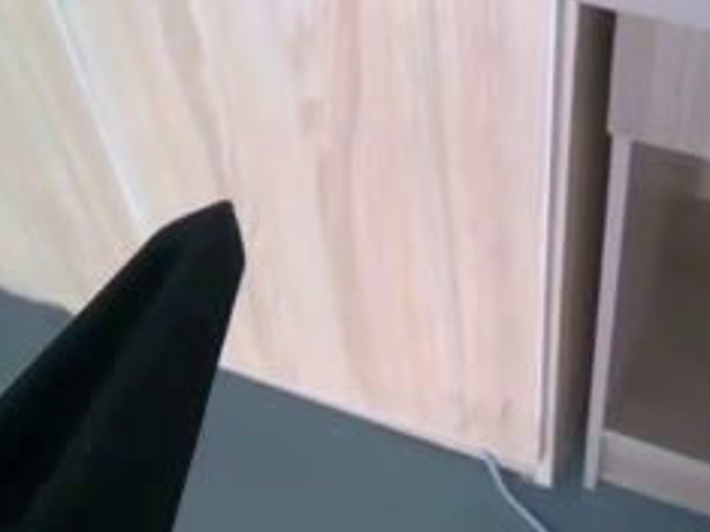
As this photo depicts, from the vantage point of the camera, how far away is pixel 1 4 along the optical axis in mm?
837

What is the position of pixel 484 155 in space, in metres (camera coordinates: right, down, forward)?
(0.093, -0.079, 0.717)

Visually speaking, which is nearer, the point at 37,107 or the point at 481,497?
the point at 37,107

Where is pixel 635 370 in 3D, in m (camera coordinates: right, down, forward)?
(0.285, 0.107, 0.993)

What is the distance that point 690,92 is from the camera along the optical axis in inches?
24.10

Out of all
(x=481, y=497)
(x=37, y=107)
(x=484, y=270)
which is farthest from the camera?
(x=481, y=497)

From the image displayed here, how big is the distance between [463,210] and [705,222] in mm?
450

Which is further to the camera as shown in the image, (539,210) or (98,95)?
(98,95)

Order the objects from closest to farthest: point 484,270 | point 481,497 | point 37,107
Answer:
point 484,270 < point 37,107 < point 481,497

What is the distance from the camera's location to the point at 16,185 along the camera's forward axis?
1.029 meters

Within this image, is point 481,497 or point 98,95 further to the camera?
point 481,497

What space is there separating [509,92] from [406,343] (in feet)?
1.060

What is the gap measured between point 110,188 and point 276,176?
0.200 m

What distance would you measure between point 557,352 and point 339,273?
203mm

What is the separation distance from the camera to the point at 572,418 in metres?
0.970

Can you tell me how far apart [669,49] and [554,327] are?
29.7 centimetres

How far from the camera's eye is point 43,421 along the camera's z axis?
0.099 metres

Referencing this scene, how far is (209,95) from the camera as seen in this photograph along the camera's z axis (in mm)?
800

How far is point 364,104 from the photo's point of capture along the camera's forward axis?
73.5cm

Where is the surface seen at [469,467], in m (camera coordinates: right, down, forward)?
(0.122, 0.215, 1.064)

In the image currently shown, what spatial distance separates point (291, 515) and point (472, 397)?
9.66 inches

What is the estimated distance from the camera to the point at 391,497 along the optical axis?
3.453 ft

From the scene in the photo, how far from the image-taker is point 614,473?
1008mm
